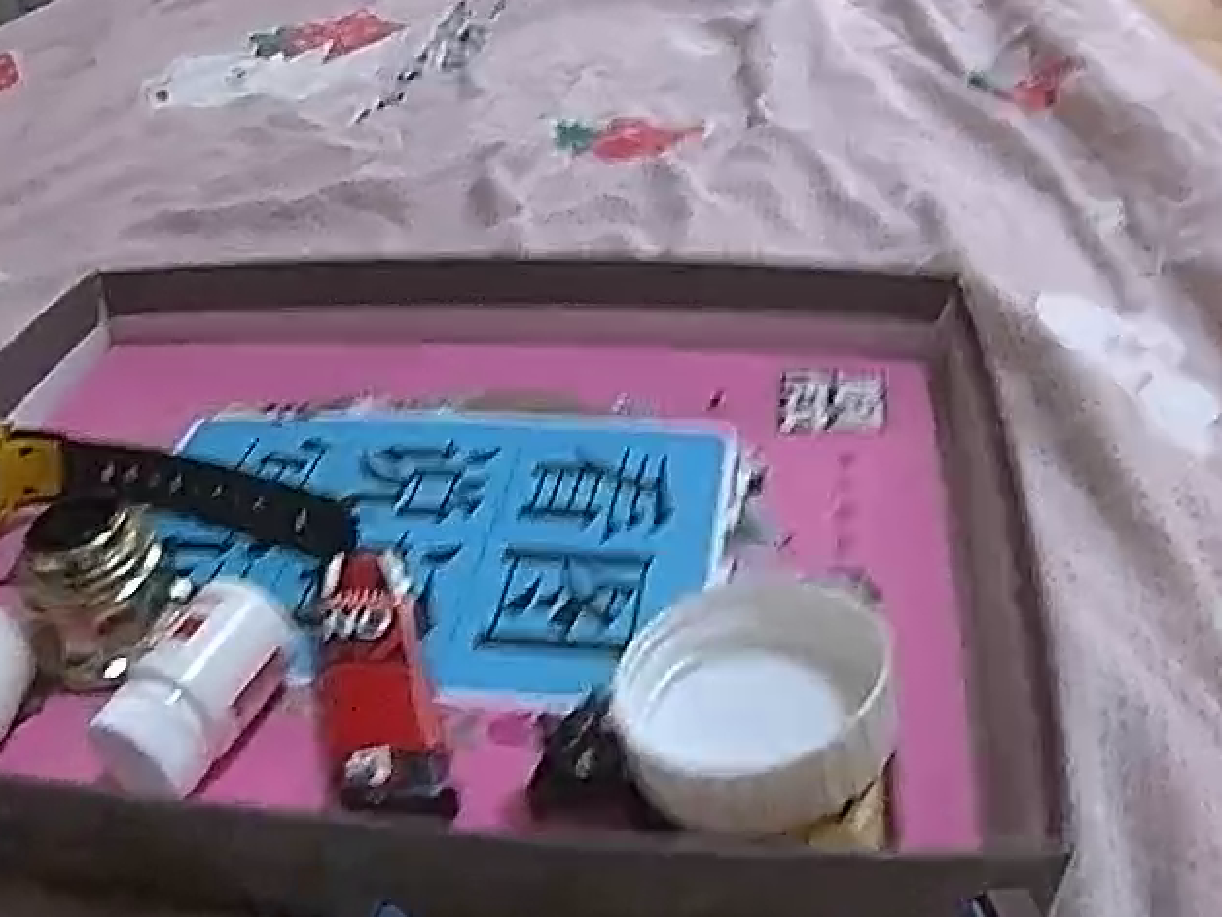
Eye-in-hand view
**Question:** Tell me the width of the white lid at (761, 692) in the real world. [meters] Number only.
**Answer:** 0.050

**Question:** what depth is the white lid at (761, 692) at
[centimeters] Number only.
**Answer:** 21.7

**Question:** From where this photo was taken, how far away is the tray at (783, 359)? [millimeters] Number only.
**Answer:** 370

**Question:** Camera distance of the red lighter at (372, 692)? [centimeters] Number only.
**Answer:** 24.3

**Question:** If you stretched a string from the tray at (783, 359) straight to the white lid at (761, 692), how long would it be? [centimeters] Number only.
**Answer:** 18.0

